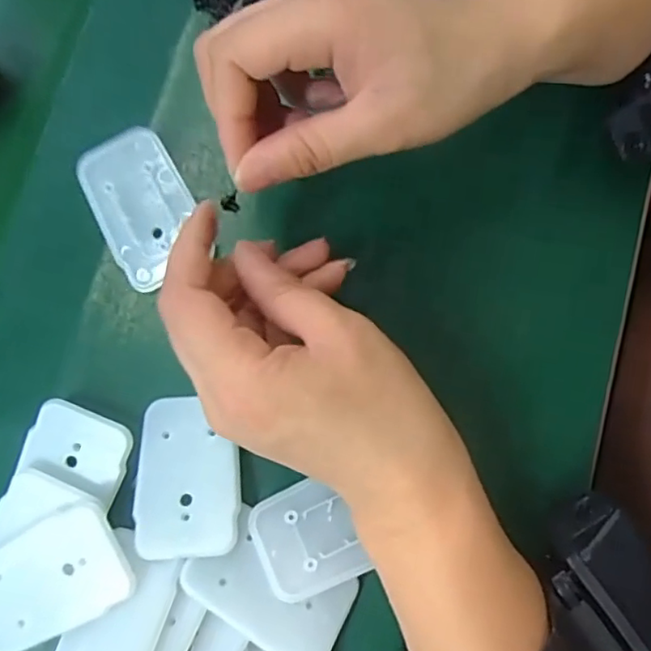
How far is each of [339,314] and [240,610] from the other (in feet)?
0.432

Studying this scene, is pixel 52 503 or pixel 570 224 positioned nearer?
pixel 52 503

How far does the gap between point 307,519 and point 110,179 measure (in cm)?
17.9

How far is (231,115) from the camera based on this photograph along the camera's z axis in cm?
21.3

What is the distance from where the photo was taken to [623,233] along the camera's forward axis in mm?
290

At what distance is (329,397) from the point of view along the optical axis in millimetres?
189

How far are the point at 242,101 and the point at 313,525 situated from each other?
0.173m

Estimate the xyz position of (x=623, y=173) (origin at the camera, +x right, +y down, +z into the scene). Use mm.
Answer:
(140, -71, 279)

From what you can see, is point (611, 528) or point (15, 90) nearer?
point (611, 528)

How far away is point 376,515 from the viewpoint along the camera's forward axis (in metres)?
0.203

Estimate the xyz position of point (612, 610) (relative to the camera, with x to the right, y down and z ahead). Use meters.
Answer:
(0.106, 0.105, 0.219)

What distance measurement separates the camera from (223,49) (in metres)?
0.202

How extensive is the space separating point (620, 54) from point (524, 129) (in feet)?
0.167

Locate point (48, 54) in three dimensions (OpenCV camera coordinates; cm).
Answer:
(-14.4, -14.1, 31.1)

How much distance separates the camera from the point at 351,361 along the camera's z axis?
19.7 cm

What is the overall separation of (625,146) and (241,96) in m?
0.172

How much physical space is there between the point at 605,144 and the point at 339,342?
0.563 ft

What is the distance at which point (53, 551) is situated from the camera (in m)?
0.243

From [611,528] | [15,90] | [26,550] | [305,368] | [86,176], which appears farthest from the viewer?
[15,90]

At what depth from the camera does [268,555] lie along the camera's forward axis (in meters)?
0.251

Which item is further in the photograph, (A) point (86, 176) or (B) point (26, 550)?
(A) point (86, 176)

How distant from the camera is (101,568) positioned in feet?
0.790

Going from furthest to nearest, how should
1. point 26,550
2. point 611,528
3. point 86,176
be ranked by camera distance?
point 86,176 → point 26,550 → point 611,528
